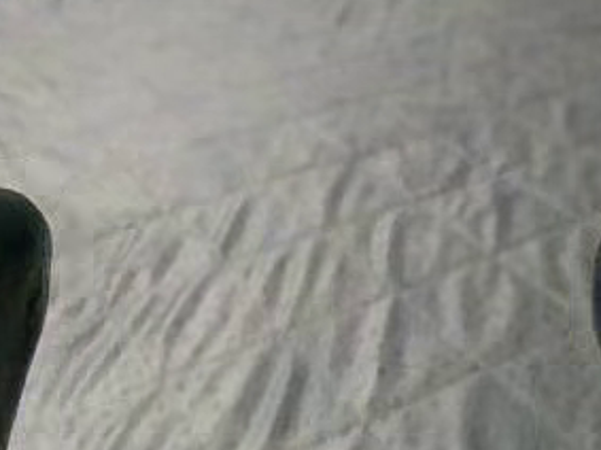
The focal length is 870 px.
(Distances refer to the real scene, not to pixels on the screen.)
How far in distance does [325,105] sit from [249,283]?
0.995 ft

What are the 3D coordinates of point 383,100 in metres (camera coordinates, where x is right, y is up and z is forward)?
(0.087, 0.132, 0.917)

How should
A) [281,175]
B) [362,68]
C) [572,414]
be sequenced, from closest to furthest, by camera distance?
[572,414]
[281,175]
[362,68]

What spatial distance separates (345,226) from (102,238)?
203 mm

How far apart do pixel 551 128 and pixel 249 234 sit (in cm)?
33.5

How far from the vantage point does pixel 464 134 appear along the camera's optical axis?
2.797 feet

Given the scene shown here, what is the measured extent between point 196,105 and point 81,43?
243 mm

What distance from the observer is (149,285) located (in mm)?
670

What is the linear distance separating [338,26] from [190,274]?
519mm

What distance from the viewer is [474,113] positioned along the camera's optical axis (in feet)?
2.904

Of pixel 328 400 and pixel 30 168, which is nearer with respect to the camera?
pixel 328 400

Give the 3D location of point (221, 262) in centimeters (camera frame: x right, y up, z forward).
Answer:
(-6.3, -2.9, 69.1)

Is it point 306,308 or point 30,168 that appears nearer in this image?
point 306,308

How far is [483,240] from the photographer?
71.0 cm

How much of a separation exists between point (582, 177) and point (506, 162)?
2.70 inches

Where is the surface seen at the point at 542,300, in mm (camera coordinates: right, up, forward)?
(179, -55, 650)

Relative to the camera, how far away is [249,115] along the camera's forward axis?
897mm

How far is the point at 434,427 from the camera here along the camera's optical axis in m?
0.550

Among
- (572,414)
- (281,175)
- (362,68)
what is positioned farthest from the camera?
(362,68)

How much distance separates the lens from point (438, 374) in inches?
23.17

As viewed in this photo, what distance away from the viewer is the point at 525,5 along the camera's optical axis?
3.702 feet

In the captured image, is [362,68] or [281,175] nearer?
[281,175]

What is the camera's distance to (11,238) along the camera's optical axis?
8.9cm
